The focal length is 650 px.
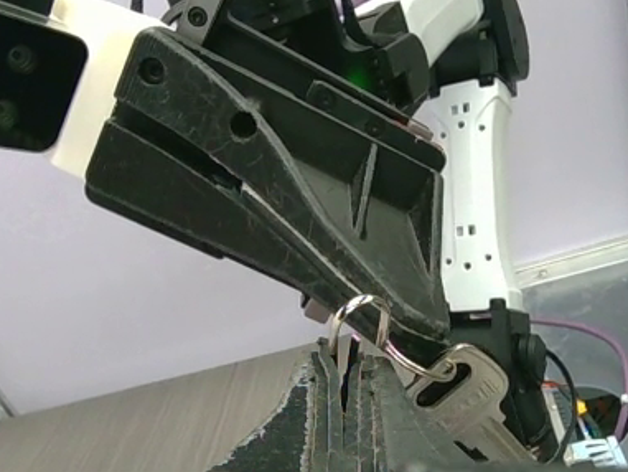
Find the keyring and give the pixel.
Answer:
[358,317]

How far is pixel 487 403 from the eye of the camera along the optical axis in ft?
0.49

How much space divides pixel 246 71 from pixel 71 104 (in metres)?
0.06

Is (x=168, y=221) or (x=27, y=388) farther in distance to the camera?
(x=27, y=388)

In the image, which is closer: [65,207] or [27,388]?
[65,207]

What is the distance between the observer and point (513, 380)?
0.50 m

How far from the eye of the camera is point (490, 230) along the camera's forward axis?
20.12 inches

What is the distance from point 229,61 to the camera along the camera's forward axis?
21.2 centimetres

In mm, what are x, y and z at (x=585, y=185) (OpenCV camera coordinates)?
(338, -63, 788)

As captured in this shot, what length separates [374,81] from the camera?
0.32 metres

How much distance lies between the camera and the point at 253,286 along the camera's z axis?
2.912 feet

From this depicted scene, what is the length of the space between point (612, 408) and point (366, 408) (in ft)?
1.79

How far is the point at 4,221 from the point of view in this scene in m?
0.89

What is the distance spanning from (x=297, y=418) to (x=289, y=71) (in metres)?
0.14

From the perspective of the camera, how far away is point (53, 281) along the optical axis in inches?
36.41

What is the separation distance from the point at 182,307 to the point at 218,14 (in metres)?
0.74

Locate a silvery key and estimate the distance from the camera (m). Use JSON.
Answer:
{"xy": [467, 385], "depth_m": 0.147}

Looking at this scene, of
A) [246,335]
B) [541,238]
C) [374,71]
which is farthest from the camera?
[246,335]

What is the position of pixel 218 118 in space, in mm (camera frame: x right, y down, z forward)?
(-26, -32, 184)
